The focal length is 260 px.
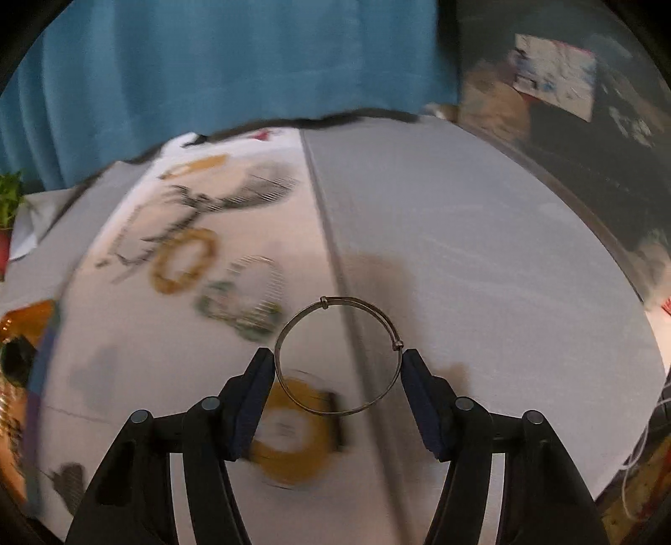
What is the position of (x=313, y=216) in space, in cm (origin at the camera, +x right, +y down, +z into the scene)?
(-2.0, -6.0, 22.5)

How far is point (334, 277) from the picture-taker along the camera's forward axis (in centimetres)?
17.7

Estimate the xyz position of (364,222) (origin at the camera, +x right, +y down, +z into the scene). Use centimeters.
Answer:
(2.4, -5.2, 21.7)

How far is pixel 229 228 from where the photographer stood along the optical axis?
8.64 inches

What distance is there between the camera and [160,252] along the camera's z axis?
203mm

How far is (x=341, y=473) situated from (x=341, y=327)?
0.083m

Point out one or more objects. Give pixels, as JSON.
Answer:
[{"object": "thin bangle", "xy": [322, 302]}]

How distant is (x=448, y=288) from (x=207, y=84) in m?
0.488

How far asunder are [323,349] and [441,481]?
98 mm

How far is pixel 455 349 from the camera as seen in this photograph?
0.138 meters

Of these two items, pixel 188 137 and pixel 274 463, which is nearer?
pixel 274 463

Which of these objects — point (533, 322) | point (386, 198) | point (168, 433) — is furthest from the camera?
point (386, 198)

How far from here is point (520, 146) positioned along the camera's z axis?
1.034 feet

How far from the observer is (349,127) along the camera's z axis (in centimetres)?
42.0

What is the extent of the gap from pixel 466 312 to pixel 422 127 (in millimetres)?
443

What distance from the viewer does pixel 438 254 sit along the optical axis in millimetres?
190

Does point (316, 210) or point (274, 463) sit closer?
point (274, 463)

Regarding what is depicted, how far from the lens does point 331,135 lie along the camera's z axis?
1.268 feet
